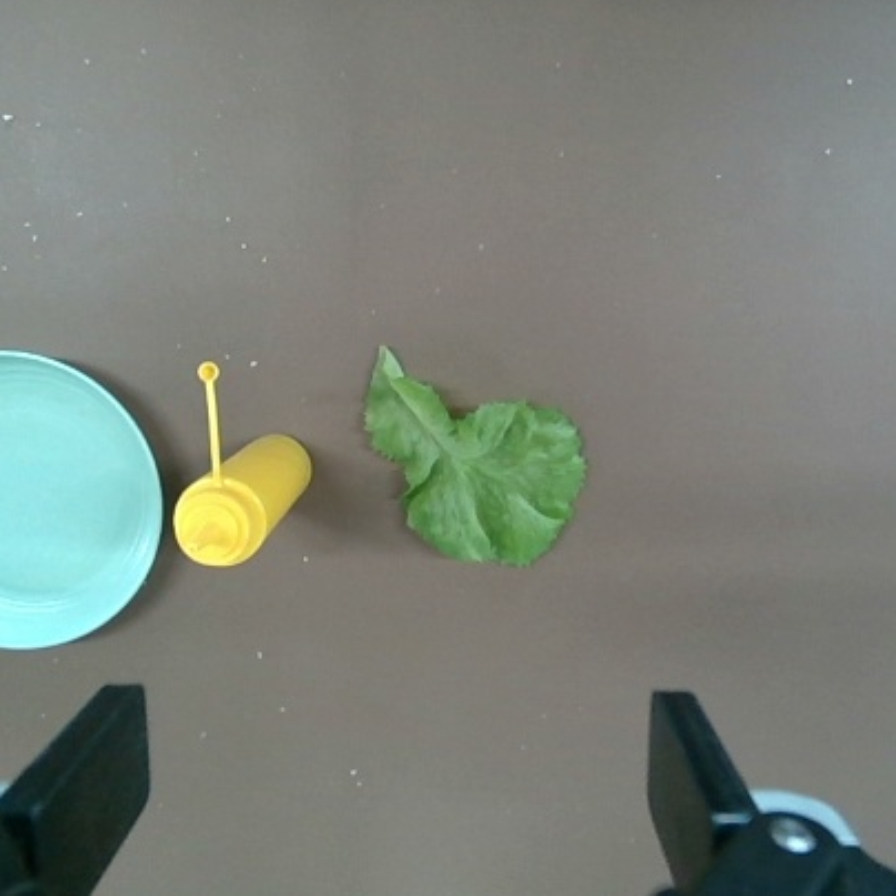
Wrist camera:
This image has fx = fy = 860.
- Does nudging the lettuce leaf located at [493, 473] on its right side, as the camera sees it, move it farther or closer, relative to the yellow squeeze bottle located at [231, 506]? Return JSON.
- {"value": "closer"}
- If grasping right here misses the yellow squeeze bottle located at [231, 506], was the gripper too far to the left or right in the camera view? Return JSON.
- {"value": "right"}
